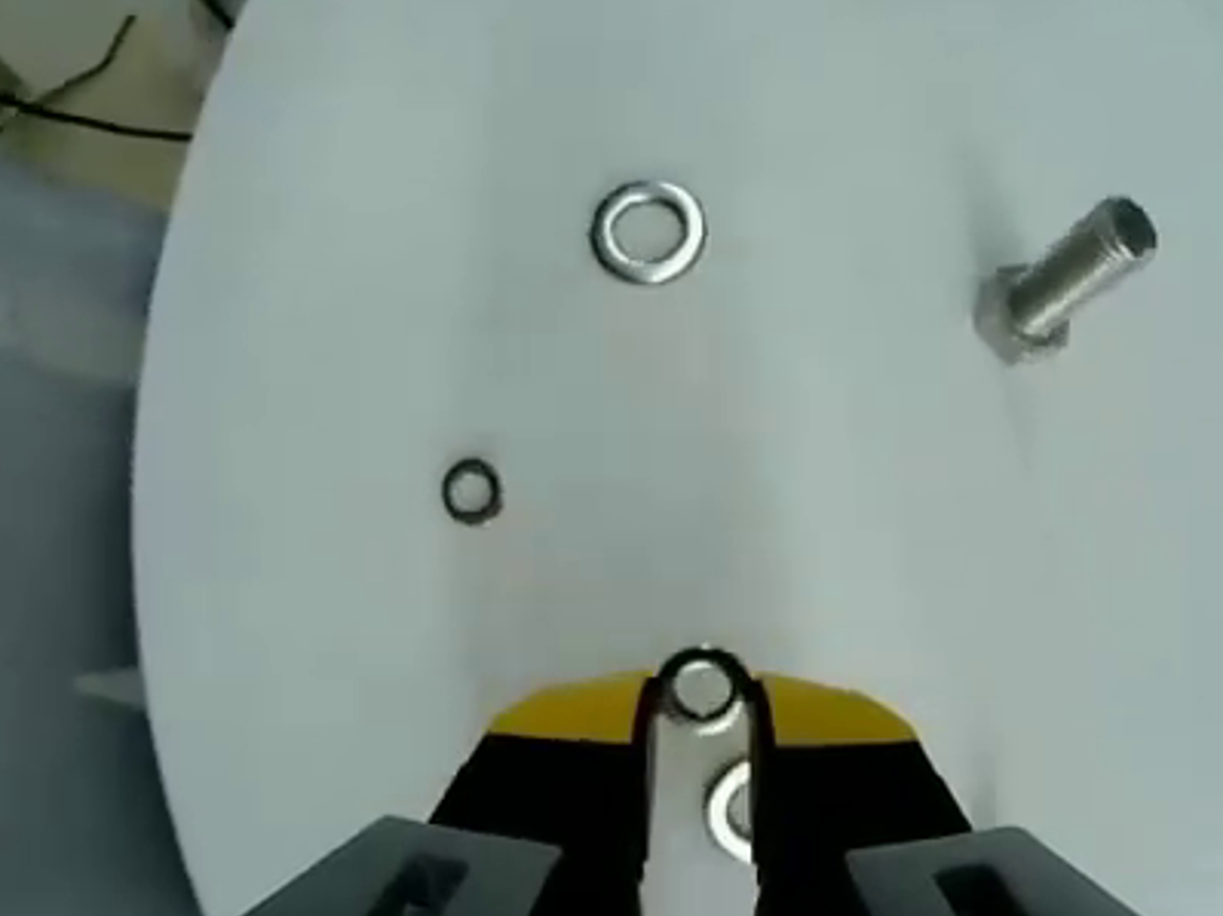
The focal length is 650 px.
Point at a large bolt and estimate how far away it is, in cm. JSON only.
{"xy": [1025, 307], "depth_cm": 16.6}
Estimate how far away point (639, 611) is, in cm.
16.6
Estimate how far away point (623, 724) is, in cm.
8.7
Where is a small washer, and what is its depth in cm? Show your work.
Position in the image: (648, 274)
Edge pixels: (593, 232), (706, 232)
Apparent span = 706 − 593 = 113 px
Physical span ≈ 3.4 cm
Depth = focal length × physical span / apparent span = 650 × 3.4 / 113 = 19.6 cm
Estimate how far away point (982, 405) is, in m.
0.18
